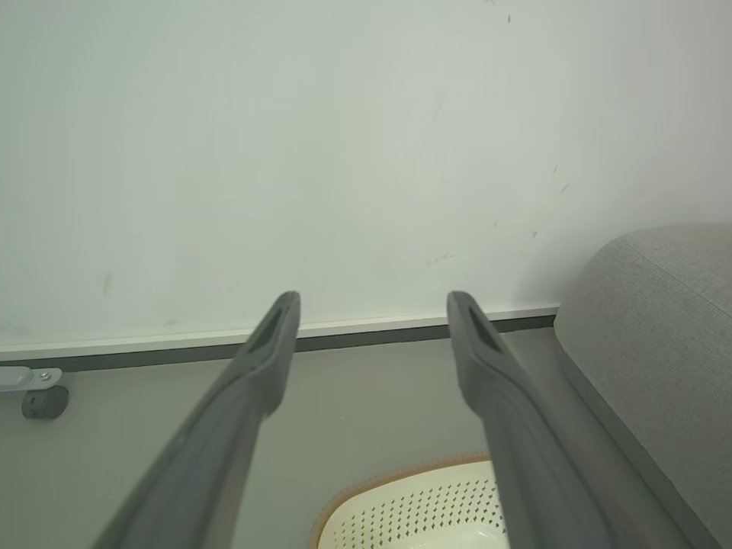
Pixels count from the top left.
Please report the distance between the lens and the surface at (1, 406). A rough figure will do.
Close to 24 inches.
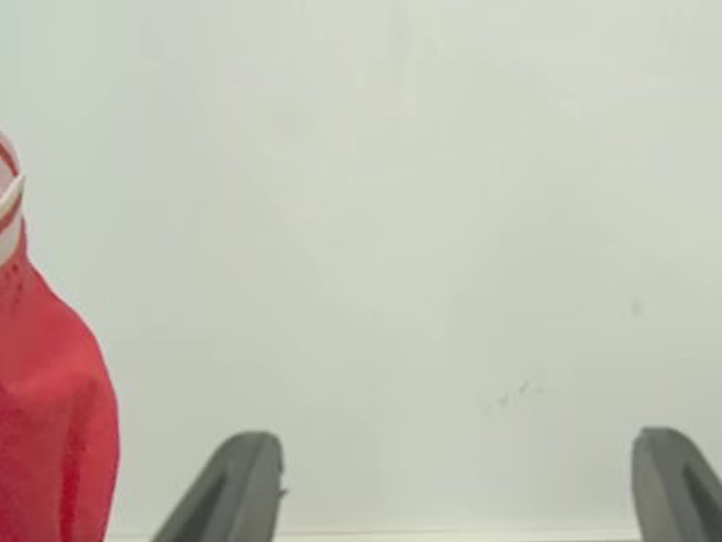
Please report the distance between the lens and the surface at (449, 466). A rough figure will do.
Close to 28 inches.
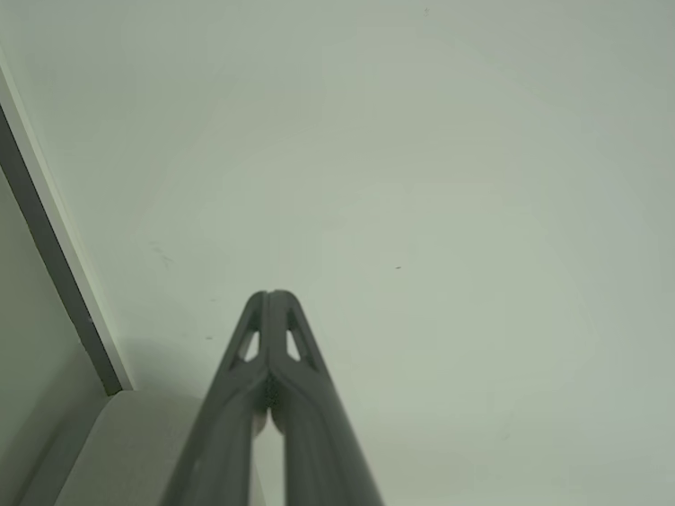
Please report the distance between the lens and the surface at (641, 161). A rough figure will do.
Close to 26 inches.
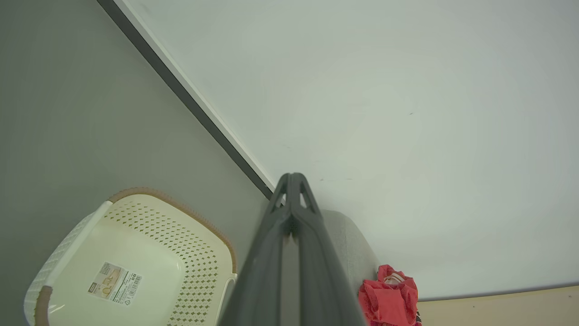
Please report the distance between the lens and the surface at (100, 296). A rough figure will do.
Close to 15 inches.
